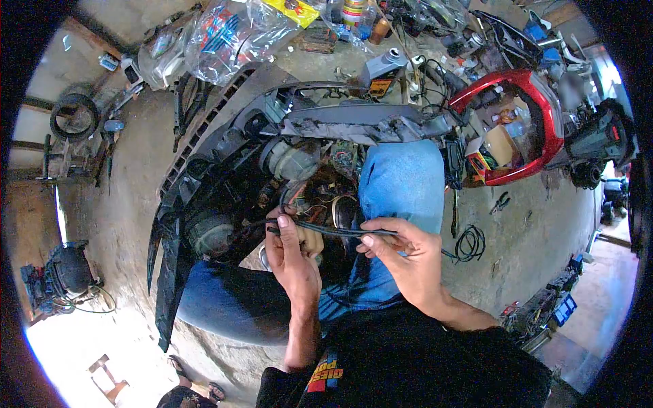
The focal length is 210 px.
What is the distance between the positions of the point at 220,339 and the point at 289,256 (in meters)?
0.857

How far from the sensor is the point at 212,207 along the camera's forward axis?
0.754 feet

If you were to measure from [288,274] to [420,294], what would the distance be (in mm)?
171

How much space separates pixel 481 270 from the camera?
2.319 ft

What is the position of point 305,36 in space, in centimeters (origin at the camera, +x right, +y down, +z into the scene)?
(-7.4, -58.2, 54.3)

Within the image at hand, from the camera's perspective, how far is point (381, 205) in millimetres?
280

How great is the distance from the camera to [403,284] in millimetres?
236

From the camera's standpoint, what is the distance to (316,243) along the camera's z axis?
292 mm

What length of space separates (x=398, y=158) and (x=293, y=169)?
12.5cm

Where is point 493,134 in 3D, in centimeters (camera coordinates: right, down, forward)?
(63.6, -26.8, 57.0)

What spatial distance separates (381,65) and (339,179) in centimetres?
36.6

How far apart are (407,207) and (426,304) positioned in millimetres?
137

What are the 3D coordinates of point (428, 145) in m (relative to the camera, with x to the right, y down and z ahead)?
(0.129, -0.075, 0.233)

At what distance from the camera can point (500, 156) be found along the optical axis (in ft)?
1.920

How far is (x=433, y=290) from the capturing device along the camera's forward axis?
230mm

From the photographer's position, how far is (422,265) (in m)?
0.226

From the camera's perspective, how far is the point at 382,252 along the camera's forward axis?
0.823ft
